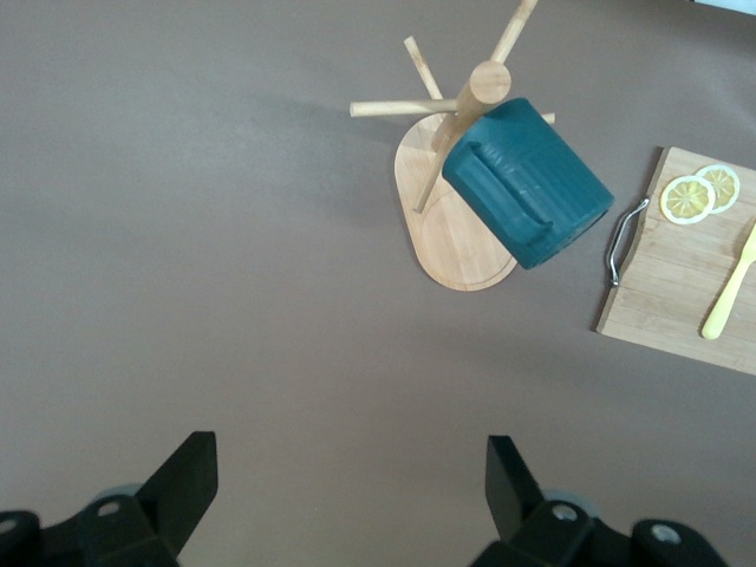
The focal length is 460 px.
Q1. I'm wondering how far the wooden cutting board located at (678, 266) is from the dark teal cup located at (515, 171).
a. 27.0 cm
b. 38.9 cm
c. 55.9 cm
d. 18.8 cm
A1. b

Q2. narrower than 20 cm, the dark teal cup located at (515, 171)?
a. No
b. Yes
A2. b

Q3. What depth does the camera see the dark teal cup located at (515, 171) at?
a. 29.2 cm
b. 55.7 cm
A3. a

